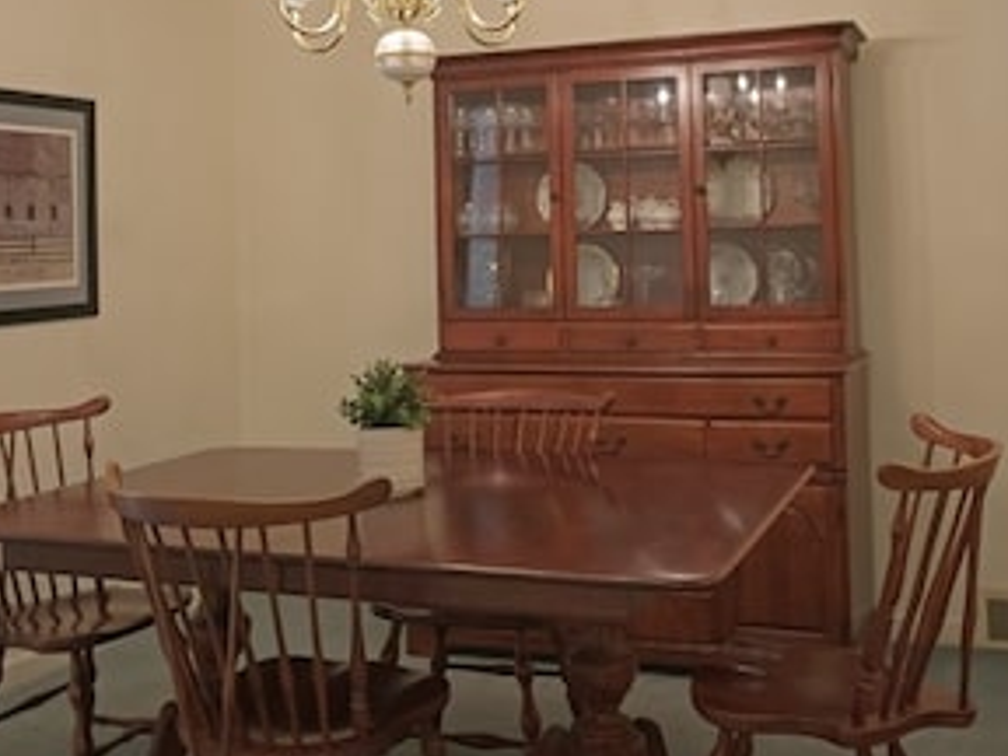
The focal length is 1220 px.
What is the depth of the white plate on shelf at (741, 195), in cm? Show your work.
Endpoints: (738, 155), (738, 225)
Physical size ≈ 22.5 cm
Size in pixels = 225 - 155 = 70 px
Distance from the camera = focal length × physical size / size in pixels = 1220 × 22.5 / 70 = 392.1 cm
